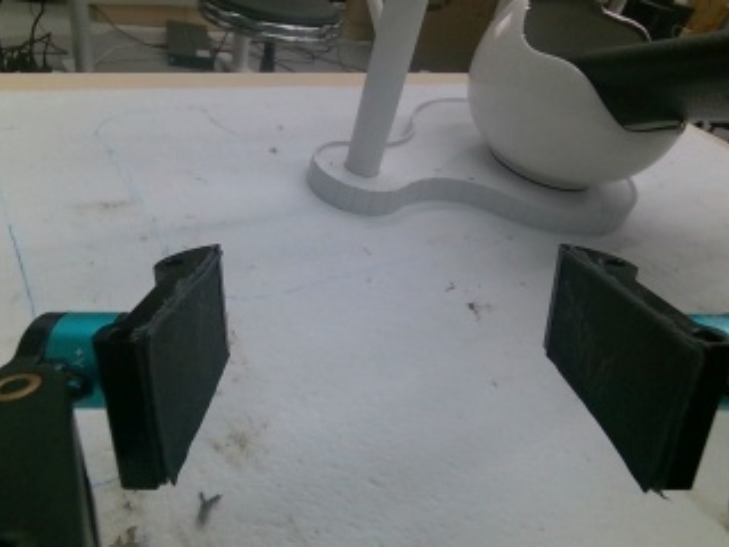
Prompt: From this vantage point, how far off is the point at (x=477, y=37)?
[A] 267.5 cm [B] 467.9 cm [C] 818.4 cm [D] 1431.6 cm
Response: [A] 267.5 cm

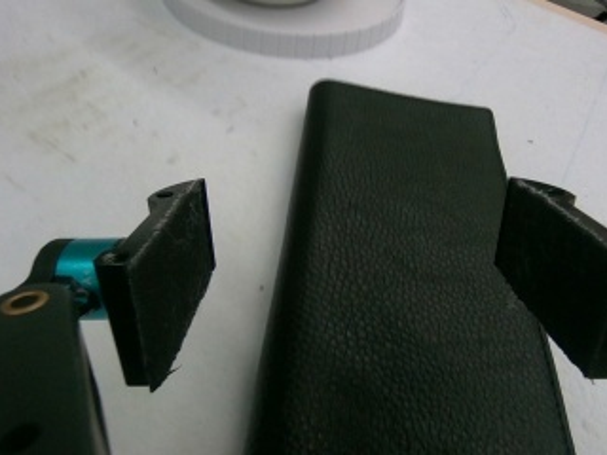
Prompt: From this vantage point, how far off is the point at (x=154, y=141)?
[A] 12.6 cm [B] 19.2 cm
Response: [B] 19.2 cm

